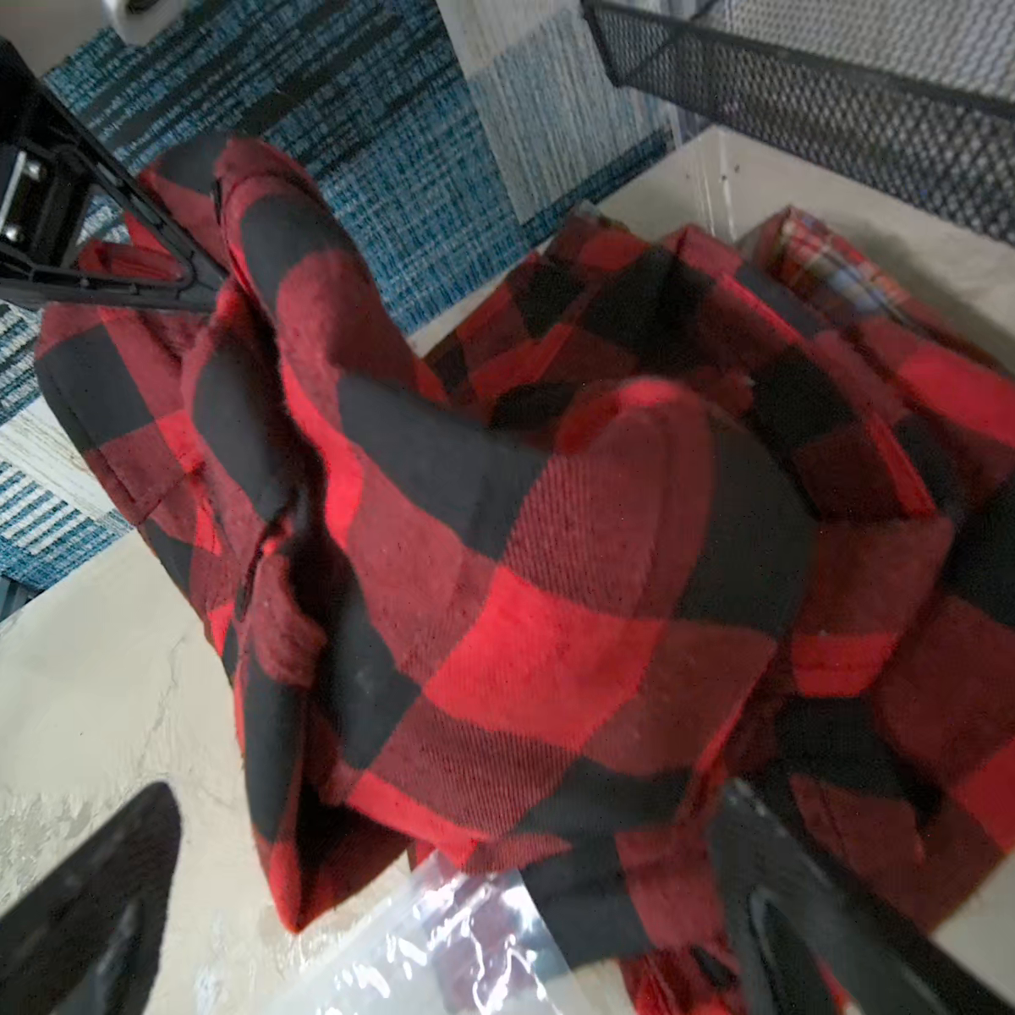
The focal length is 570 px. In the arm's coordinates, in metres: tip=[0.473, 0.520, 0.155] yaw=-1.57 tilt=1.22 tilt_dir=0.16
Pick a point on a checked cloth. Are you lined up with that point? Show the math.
Checked cloth: at (597, 562)
Going straight down, the gripper lands at: (567, 908)
Error right in the picture ~ 0.033 m
Error up in the picture ~ 0.035 m
Picture right, in the arm's axes = (cos(yaw), sin(yaw)) = (cos(-1.57), sin(-1.57)) = (0.001, -1.000)
Picture up, in the arm's axes = (-sin(yaw), cos(yaw)) = (1.000, 0.001)
Move = error right * picture right + error up * picture up = 0.033 * (0.001, -1.000) + 0.035 * (1.000, 0.001) = (0.035, -0.033) m
Goal = tip + move = (0.473, 0.520) + (0.035, -0.033) = (0.508, 0.487) m
Distance to move = sqrt(0.035**2 + (-0.033)**2) = 0.048 m
Lined up (within 0.02 m)? 0.048 >= 0.02, so no
